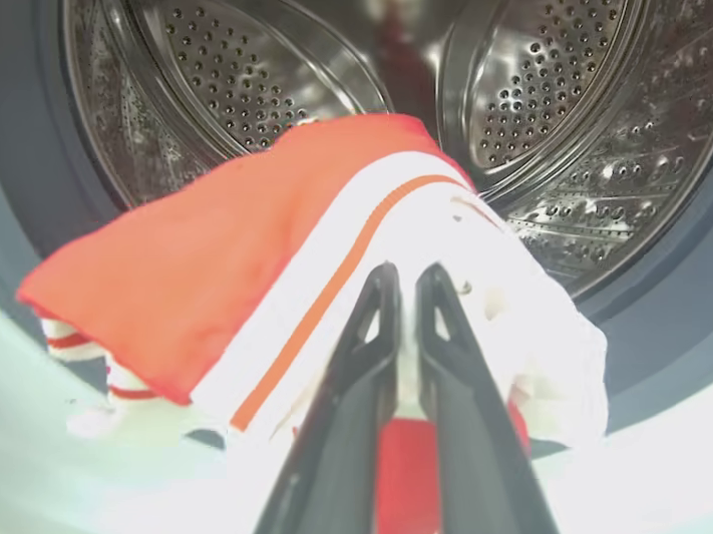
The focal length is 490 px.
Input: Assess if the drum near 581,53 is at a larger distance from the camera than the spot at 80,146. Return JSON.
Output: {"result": true}
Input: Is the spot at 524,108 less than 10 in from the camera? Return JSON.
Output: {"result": false}
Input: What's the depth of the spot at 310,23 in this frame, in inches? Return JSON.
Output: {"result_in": 19.0}
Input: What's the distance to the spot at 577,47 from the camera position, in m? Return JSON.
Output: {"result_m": 0.497}
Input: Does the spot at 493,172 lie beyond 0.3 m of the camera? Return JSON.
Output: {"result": true}
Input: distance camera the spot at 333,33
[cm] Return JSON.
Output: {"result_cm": 48.9}
